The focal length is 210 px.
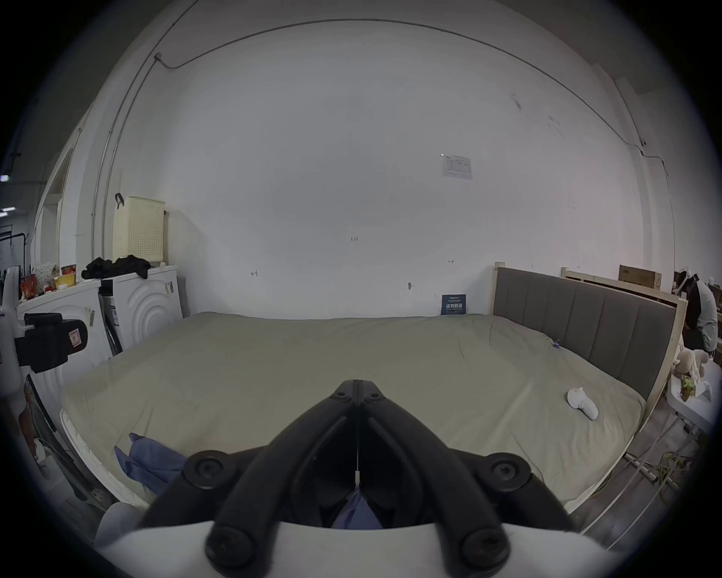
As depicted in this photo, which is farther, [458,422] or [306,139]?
[306,139]

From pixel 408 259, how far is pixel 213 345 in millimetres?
1130

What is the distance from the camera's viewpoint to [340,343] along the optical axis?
34.38 inches

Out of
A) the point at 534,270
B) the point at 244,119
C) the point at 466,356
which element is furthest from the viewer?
the point at 534,270

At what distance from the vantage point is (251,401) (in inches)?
18.62

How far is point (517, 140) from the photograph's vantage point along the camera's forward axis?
110.5 centimetres

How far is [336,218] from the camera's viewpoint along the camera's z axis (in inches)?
47.52

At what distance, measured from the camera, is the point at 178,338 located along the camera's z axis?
0.769 metres

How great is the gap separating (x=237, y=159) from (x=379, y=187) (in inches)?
38.77

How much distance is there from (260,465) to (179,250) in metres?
1.794

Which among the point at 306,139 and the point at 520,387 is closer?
the point at 520,387

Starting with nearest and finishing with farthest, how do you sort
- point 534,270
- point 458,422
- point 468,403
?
point 458,422
point 468,403
point 534,270

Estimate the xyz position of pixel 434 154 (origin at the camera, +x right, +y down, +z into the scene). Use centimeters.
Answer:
(47.0, -86.7, 114.4)

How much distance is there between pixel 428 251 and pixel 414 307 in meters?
0.354

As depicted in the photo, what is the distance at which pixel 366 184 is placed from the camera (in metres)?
1.175

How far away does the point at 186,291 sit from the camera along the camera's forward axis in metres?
1.251

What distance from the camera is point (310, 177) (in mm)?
1159

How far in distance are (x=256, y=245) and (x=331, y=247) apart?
19.00 inches

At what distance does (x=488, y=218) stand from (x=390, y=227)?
68.9cm

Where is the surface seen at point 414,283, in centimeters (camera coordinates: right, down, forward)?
(32.6, -3.6, 127.9)

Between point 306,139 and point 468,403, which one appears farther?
point 306,139

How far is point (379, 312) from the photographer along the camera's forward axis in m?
1.300

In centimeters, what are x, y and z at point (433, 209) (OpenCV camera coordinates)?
(44.0, -49.0, 120.8)
